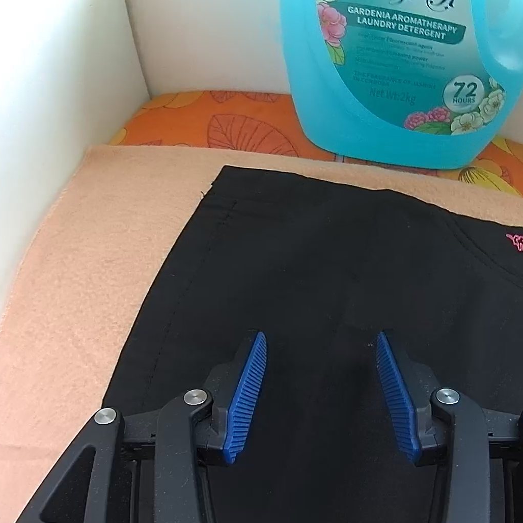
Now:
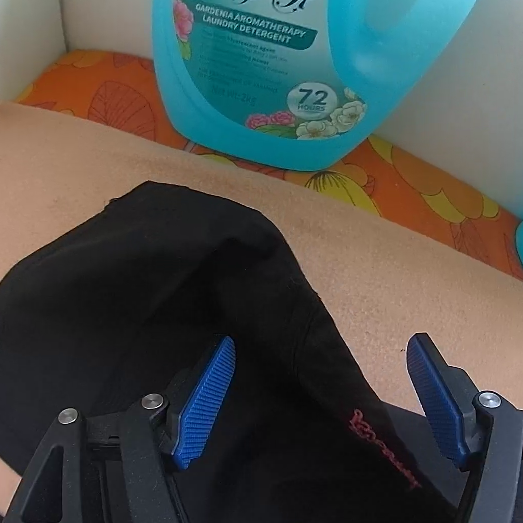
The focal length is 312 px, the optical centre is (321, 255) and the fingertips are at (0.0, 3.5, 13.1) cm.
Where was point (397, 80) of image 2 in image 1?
out of view
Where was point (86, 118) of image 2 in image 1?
[209, 147]
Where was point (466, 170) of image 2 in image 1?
out of view
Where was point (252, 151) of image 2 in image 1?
[409, 153]
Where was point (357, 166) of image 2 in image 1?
[490, 160]
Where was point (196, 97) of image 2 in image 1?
[350, 103]
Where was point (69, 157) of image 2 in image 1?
[205, 181]
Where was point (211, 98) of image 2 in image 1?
[368, 102]
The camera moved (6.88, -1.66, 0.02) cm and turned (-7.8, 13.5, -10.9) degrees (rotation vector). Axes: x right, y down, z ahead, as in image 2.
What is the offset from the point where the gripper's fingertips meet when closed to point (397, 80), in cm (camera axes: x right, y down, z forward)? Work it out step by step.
Match in image 1: out of view, so can't triangulate
Depth by eye ≈ 14.4 cm
Right of the camera ≈ 4.1 cm
Down from the camera ≈ -9.4 cm
Offset = (right, down, depth) − fingertips = (4.1, -9.4, 14.4) − (0.0, 3.5, 13.1) = (4.1, -12.9, 1.3) cm
Is that point where the fingertips would close? no
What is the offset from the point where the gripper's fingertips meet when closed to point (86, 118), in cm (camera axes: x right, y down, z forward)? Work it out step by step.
Match in image 1: (209, 147)
Lens distortion: too large to triangulate
Depth by eye ≈ 16.4 cm
Right of the camera ≈ -17.2 cm
Down from the camera ≈ -10.0 cm
Offset = (right, down, depth) − fingertips = (-17.2, -10.0, 16.4) − (0.0, 3.5, 13.1) = (-17.2, -13.5, 3.3) cm
Is that point where the fingertips would close? no
